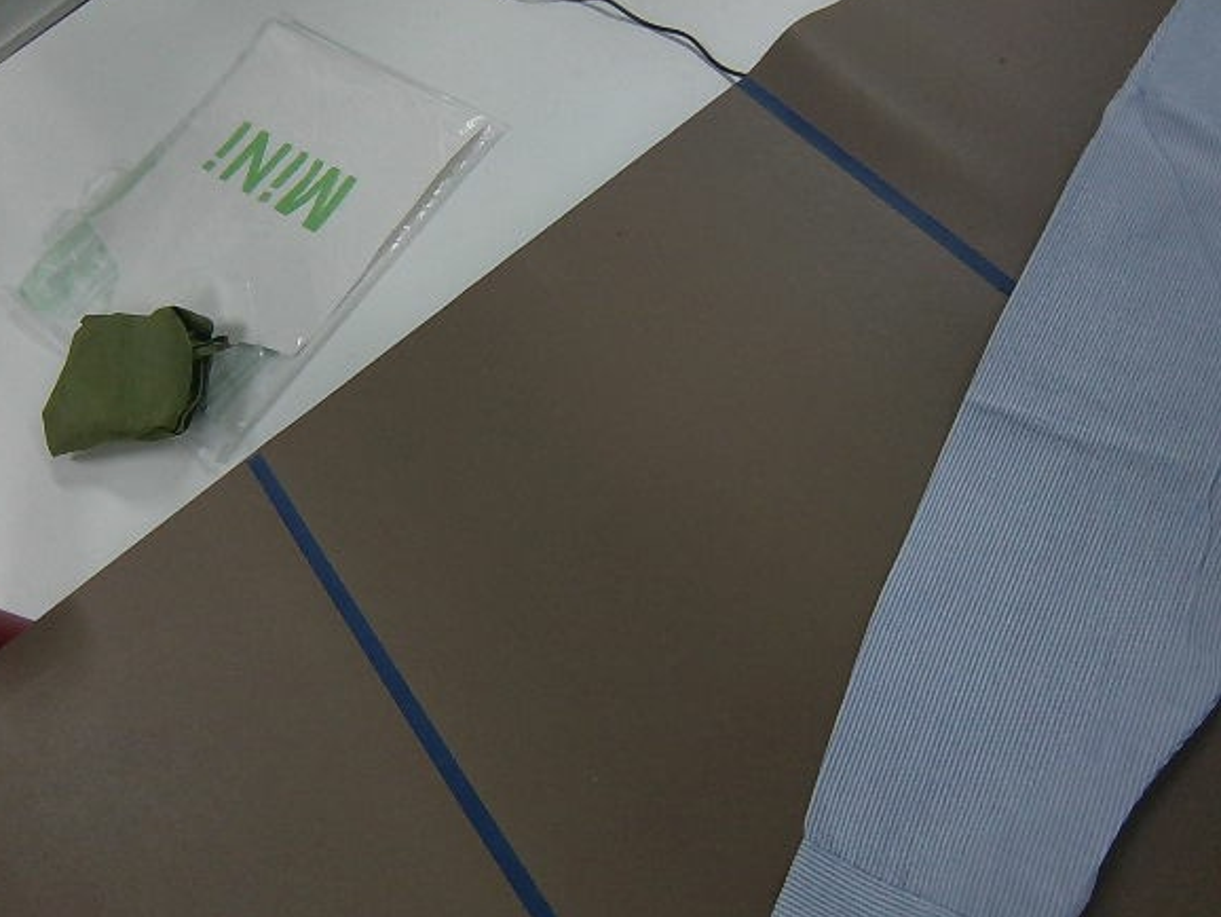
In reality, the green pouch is 12.5 cm wide.
